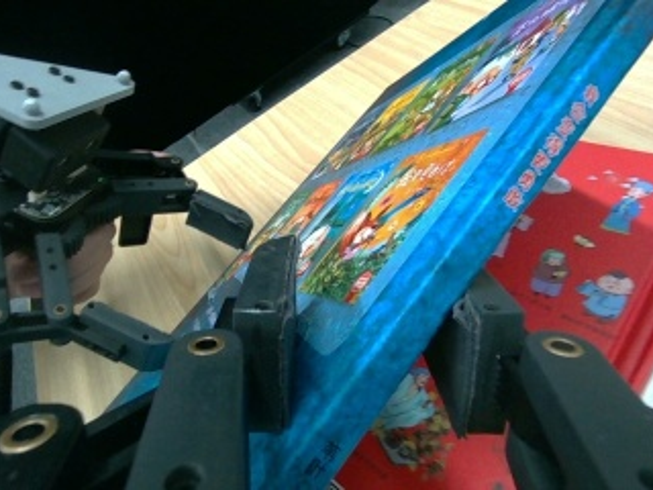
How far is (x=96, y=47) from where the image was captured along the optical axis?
3.602 feet

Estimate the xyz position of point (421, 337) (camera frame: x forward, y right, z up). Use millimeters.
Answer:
(74, 16, -15)

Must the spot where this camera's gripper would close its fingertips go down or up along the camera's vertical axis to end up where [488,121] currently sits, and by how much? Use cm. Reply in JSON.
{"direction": "up", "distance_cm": 3.4}

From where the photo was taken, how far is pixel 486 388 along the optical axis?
0.072 m

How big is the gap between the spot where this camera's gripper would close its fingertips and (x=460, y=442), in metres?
0.090

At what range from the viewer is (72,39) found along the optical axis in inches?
41.61

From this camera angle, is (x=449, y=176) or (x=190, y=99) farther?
(x=190, y=99)

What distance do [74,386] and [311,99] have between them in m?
0.294

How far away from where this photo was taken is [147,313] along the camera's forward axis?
30.5 centimetres

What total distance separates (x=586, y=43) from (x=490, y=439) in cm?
12.9

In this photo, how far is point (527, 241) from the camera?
20.1 centimetres

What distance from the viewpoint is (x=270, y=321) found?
0.230 feet

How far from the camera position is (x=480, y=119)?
0.102 m

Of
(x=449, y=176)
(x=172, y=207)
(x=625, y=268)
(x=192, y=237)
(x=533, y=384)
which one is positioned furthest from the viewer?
(x=192, y=237)

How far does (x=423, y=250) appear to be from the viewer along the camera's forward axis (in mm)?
78

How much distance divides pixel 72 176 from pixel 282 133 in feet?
0.633

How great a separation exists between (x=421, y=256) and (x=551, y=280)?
134 mm

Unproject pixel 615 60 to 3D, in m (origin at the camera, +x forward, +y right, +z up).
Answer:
(0.086, 0.056, 0.036)

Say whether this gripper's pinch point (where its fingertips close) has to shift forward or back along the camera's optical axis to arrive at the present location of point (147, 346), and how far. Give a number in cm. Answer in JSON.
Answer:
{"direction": "forward", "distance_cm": 6.9}

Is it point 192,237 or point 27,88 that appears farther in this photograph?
point 192,237

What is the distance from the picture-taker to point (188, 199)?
0.270m

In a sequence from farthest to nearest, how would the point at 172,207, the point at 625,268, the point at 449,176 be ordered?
the point at 172,207 > the point at 625,268 > the point at 449,176

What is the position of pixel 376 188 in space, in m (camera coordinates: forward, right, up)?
(0.143, 0.016, 0.018)

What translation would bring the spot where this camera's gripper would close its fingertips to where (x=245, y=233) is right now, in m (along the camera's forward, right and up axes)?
(0.154, -0.056, 0.013)

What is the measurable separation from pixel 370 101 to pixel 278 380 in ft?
1.085

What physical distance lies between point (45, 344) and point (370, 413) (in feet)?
1.091

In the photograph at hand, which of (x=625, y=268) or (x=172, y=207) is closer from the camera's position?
(x=625, y=268)
